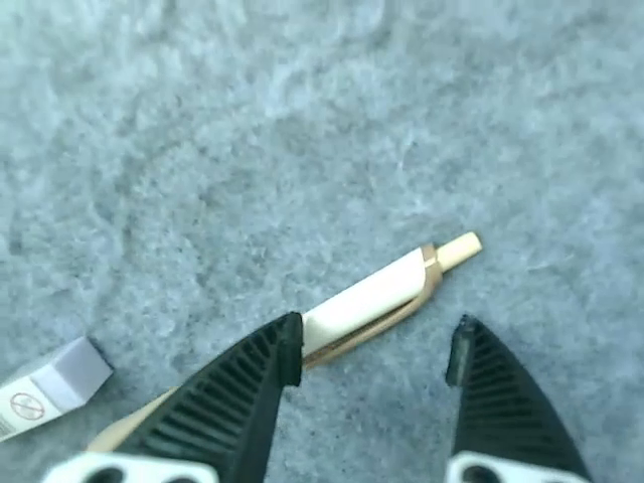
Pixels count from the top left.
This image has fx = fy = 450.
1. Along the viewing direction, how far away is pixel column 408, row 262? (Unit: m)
0.115 m
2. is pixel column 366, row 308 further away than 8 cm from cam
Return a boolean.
true
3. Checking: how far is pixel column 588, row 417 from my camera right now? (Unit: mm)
128 mm
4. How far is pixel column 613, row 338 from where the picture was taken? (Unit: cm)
12.0 cm
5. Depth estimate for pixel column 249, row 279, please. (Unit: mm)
127 mm
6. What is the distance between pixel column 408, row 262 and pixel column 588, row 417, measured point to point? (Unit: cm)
7.0 cm
